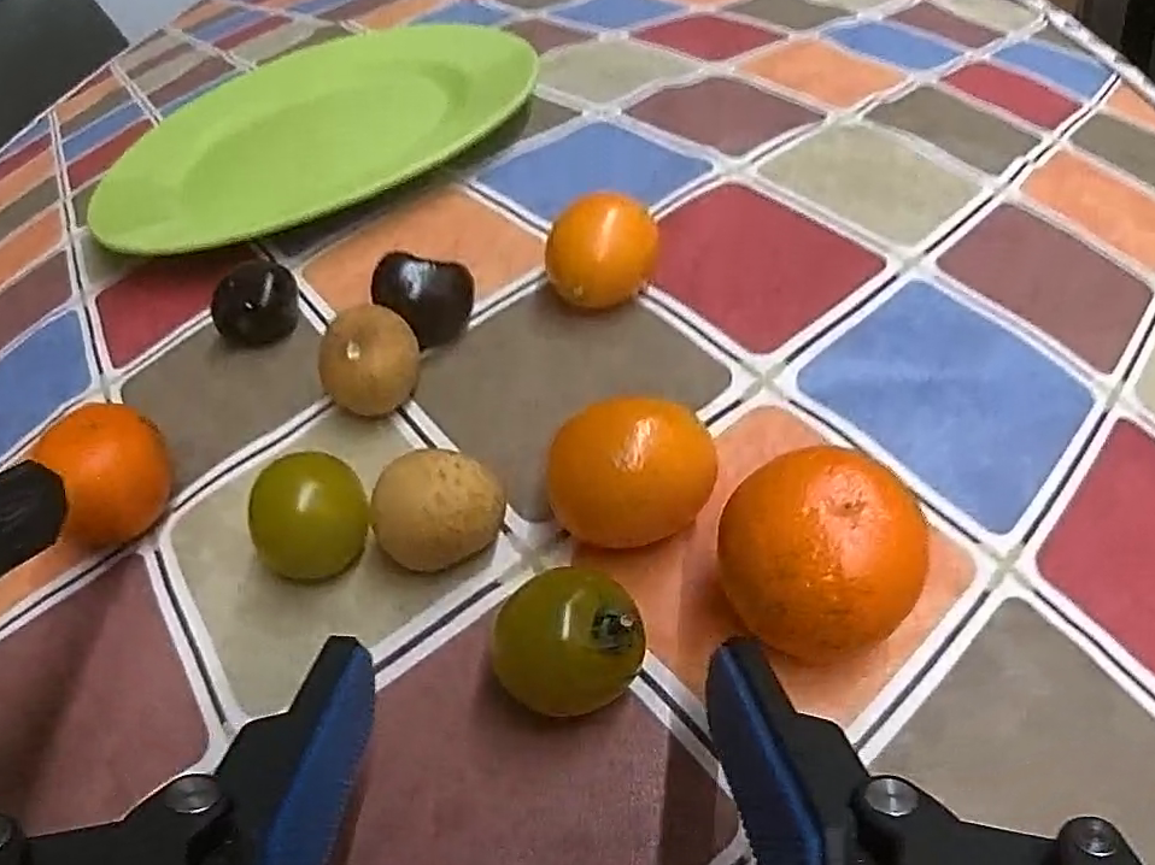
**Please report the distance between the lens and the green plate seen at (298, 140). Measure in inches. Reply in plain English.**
In this image, the depth of the green plate seen at (298, 140) is roughly 12.5 inches.

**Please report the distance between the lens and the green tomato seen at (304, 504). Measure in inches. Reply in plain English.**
In this image, the depth of the green tomato seen at (304, 504) is roughly 6.0 inches.

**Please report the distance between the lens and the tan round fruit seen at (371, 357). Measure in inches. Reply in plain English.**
In this image, the depth of the tan round fruit seen at (371, 357) is roughly 7.0 inches.

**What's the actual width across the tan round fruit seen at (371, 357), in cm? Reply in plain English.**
To fit around the tan round fruit seen at (371, 357), the fingers should spread 2.6 centimetres.

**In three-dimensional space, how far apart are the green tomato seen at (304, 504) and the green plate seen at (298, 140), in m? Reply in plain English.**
The actual distance between the green tomato seen at (304, 504) and the green plate seen at (298, 140) is close to 0.238 metres.

